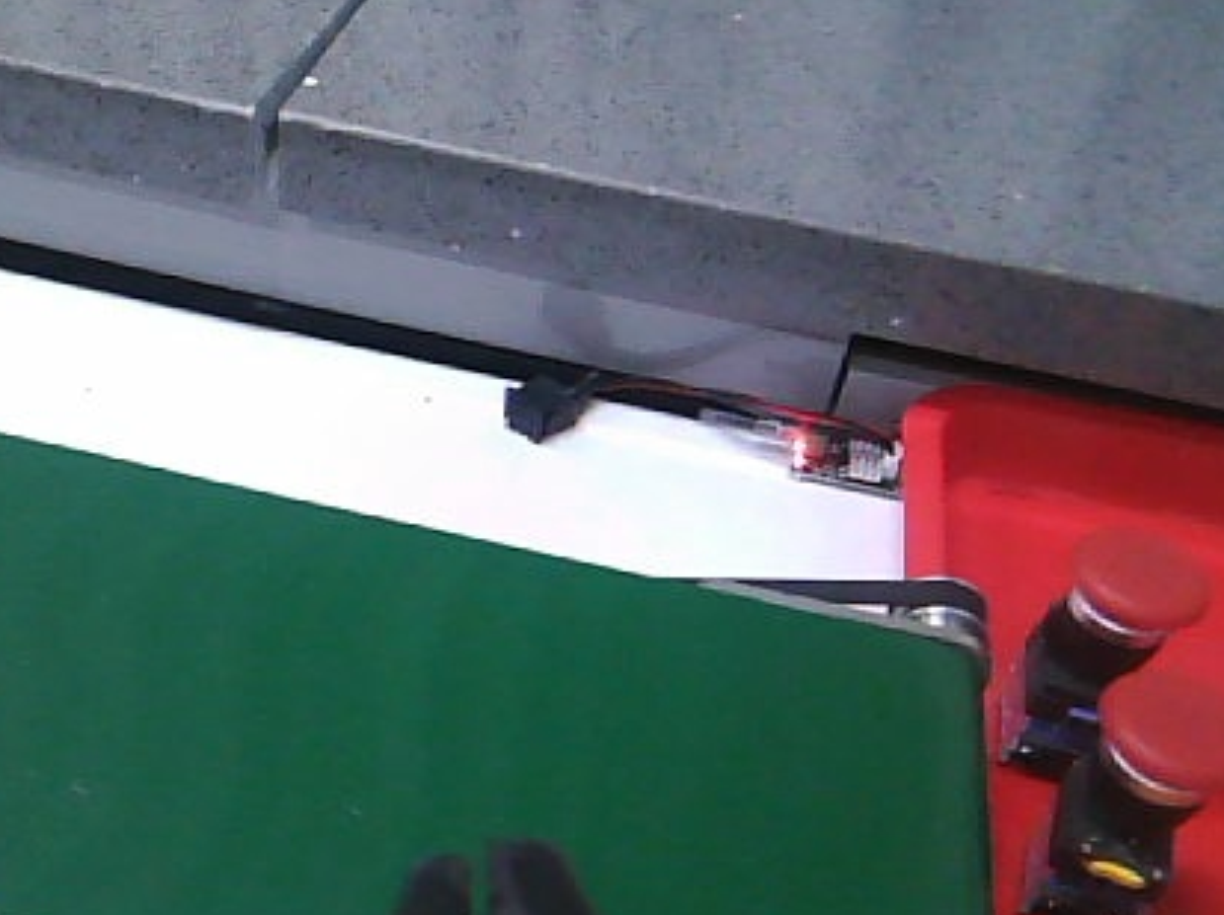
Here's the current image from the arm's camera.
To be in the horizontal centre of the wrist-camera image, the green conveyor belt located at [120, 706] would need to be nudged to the right.
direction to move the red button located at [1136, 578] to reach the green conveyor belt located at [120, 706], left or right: left
